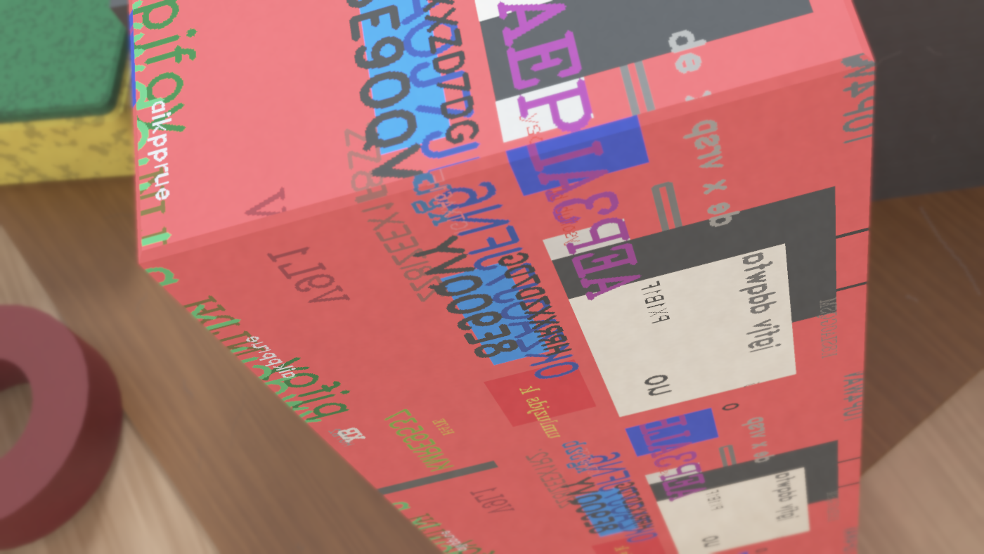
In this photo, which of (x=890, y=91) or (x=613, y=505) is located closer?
(x=613, y=505)

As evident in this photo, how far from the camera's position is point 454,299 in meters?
0.140

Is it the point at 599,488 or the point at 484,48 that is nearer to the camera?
the point at 484,48

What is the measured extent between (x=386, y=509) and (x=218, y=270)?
0.207 m

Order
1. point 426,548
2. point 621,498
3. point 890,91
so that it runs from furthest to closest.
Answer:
1. point 426,548
2. point 890,91
3. point 621,498

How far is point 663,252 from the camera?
0.455 feet

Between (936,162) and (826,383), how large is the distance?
15.5 cm

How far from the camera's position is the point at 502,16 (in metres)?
0.125

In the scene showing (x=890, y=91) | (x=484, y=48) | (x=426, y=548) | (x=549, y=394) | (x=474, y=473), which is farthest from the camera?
(x=426, y=548)

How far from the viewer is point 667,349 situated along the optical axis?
16.1 centimetres

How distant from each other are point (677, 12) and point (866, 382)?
8.25 inches

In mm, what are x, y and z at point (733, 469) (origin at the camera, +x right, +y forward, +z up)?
(38, 205, -30)

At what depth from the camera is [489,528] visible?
0.692 ft

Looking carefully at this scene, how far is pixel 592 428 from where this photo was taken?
0.590ft

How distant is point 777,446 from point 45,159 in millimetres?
262

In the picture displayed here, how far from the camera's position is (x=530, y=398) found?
167 millimetres

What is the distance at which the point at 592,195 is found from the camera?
12.6cm

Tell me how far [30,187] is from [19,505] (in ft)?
0.369

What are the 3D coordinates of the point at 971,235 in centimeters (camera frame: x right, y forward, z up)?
(11.8, 32.1, 1.0)

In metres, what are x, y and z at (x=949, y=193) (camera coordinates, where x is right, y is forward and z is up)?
(0.115, 0.327, 0.021)

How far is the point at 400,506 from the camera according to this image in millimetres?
195
